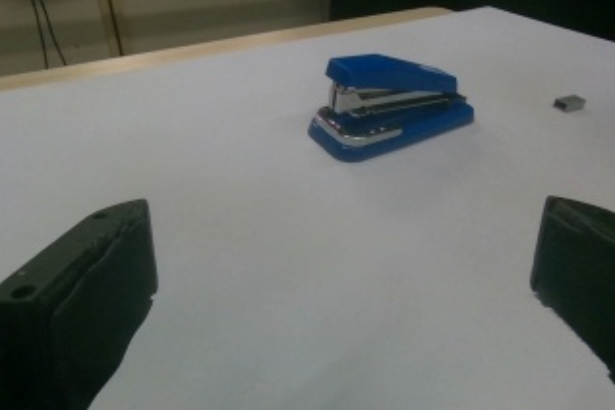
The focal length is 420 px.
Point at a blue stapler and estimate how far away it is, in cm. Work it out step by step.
Pixel: (397, 103)
Opposite edges: (312, 121), (450, 75)
Apparent span = sqrt((450 - 312)^2 + (121 - 75)^2) = 145 px
Actual span: about 11.2 cm
Distance = focal length * actual span / apparent span = 420 * 11.2 / 145 = 32.4 cm
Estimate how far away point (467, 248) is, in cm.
22.8
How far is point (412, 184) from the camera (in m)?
0.27
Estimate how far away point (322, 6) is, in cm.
182.0
